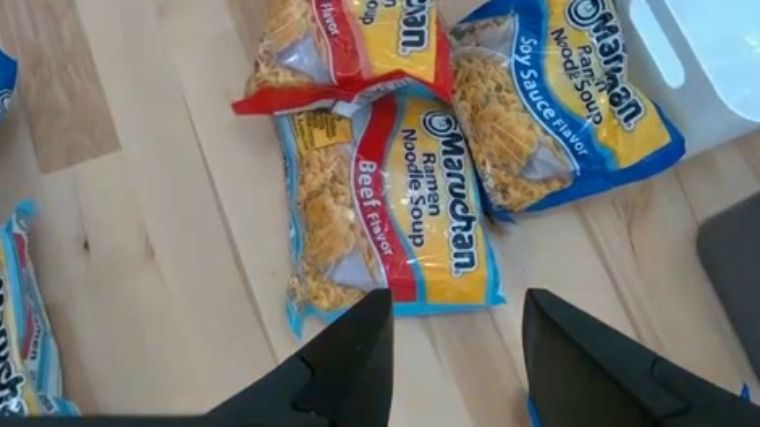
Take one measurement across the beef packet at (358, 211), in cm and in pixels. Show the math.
True size ≈ 10.4 cm
Edge pixels: (291, 221), (477, 195)
Size in pixels = sqrt((477 - 291)^2 + (221 - 195)^2) = 188 px
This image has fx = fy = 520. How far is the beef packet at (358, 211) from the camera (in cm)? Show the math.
Depth = focal length * true size / size in pixels = 520 * 10.4 / 188 = 28.8 cm
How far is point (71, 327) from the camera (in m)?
0.281
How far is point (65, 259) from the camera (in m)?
0.289
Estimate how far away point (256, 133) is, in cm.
31.9
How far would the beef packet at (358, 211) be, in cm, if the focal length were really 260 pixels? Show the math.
Depth = focal length * true size / size in pixels = 260 * 10.4 / 188 = 14.4 cm
